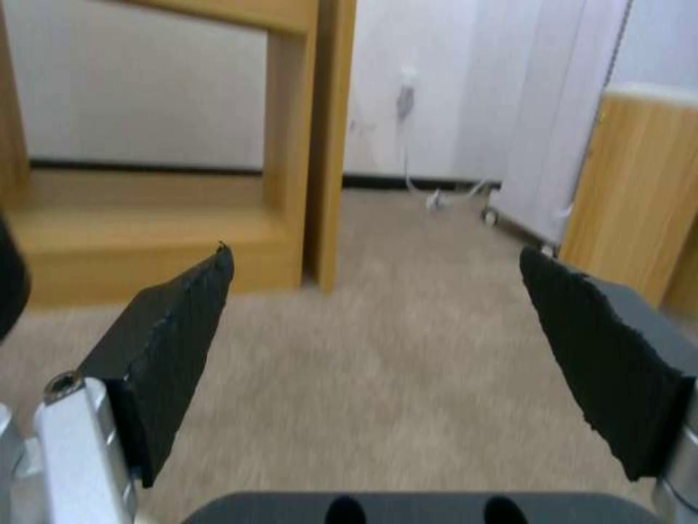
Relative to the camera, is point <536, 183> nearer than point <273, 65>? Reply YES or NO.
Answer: NO
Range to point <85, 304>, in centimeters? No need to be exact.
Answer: Around 62 centimetres
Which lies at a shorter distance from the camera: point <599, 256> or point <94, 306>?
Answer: Point <94, 306>
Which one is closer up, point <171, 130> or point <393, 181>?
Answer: Point <171, 130>
